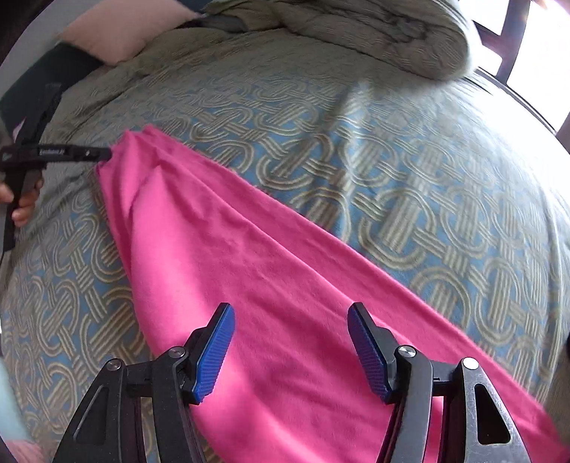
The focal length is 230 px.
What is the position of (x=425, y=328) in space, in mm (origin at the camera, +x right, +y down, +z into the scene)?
(89, 60, 115)

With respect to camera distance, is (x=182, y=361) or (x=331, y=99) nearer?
(x=182, y=361)

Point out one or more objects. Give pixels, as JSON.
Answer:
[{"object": "pale pink pillow", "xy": [122, 29]}, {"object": "bulky rolled duvet", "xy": [372, 26]}]

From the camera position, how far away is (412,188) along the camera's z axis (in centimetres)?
17.5

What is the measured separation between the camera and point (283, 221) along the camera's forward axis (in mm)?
158

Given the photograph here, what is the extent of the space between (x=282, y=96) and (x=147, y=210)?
0.696ft

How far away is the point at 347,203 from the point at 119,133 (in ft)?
1.145

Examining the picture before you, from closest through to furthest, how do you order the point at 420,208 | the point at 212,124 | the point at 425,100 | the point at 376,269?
1. the point at 376,269
2. the point at 420,208
3. the point at 212,124
4. the point at 425,100

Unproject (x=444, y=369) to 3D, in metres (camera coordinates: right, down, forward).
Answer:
(0.061, 0.051, 0.059)

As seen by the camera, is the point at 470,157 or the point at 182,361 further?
the point at 470,157

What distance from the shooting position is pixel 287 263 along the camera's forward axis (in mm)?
141

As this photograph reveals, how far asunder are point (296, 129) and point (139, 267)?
18.7 cm

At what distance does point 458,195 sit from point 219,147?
23.5 cm

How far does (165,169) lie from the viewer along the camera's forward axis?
0.635ft

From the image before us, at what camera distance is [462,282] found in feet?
0.423

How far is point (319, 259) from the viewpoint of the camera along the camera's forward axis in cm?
14.2

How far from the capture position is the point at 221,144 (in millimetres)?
207

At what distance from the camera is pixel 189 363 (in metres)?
0.067
